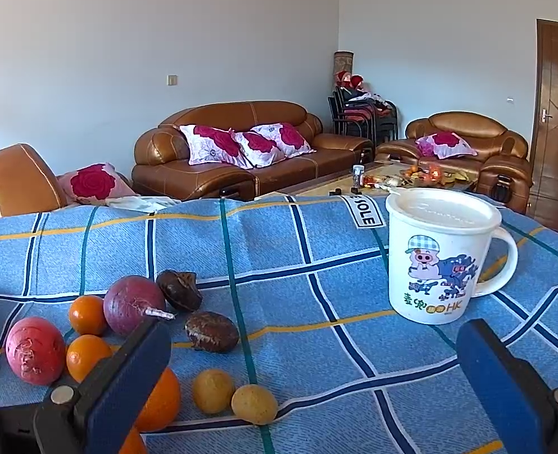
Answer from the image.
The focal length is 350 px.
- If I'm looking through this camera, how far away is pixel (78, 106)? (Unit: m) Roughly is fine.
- 2.1 m
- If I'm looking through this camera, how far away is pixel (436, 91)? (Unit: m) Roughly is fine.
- 3.6 m
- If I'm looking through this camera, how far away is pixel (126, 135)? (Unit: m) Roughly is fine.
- 2.5 m
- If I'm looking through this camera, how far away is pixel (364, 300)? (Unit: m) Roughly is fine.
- 0.3 m
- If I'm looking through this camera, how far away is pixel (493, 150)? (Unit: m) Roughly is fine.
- 2.9 m
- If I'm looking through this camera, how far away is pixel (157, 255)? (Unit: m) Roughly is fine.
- 0.3 m
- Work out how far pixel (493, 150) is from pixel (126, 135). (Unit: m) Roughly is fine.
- 3.3 m
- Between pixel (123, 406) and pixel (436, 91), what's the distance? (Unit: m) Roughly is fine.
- 4.3 m
